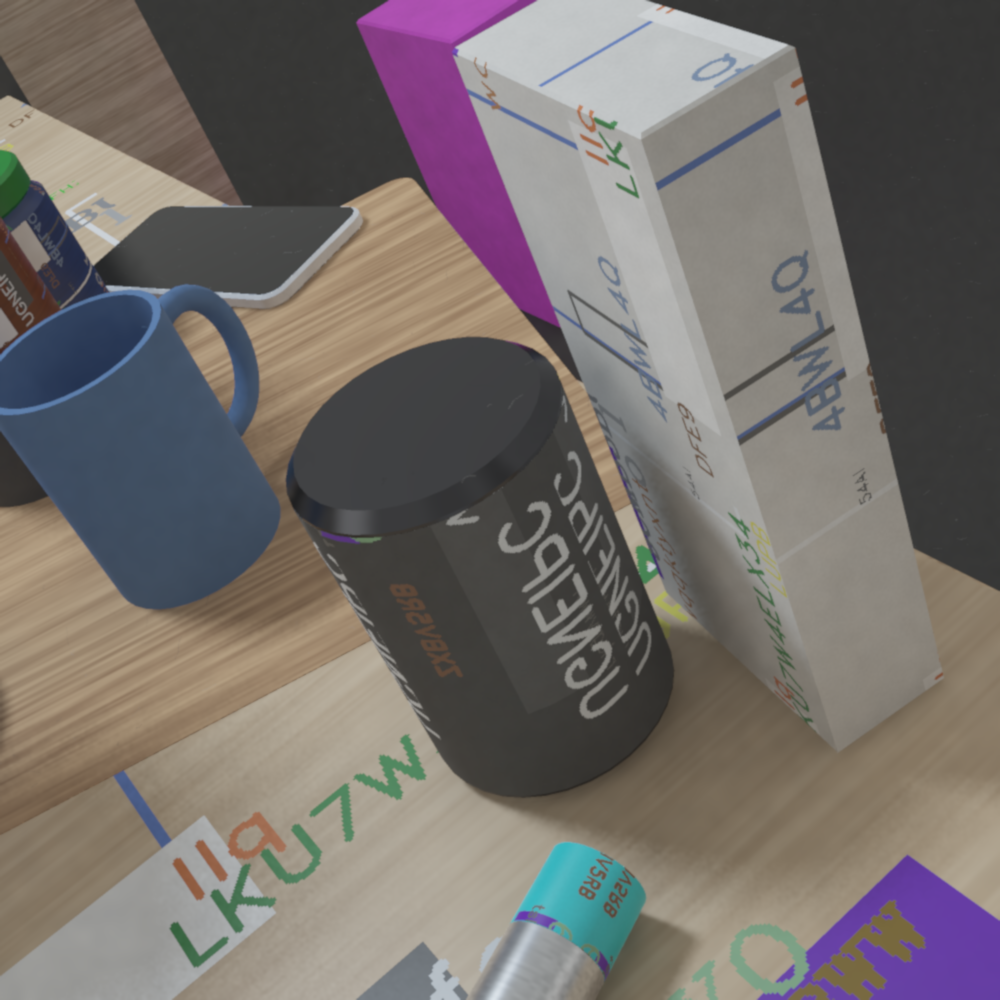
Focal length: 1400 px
Prompt: What's the depth of the spot at pixel x=252, y=439 in this frame in inches?
Response: ~23.0 inches

Prompt: How far is the phone @ x=229, y=251 from where the picture was taken in inches?
Response: ~28.1 inches

Prompt: If I'm looking through this camera, how far away is the mug @ x=142, y=441 in inches?
Response: ~18.6 inches

Prompt: How far away does the box @ x=715, y=336 sit from the point where this was shot in inches?
Response: ~11.2 inches

Prompt: From the camera's point of view, is the spot at pixel x=958, y=164 or the can @ x=486, y=563 farther away?
Response: the spot at pixel x=958, y=164

Prompt: How far is the spot at pixel x=29, y=5 from me, looking through this camera in inches?
Response: ~84.1 inches

Prompt: The spot at pixel x=37, y=499 and the spot at pixel x=514, y=700: which of them is farther from the lens?
Response: the spot at pixel x=37, y=499

Prompt: Who's farther from the camera here, the spot at pixel x=187, y=175 or the spot at pixel x=803, y=400?
Response: the spot at pixel x=187, y=175

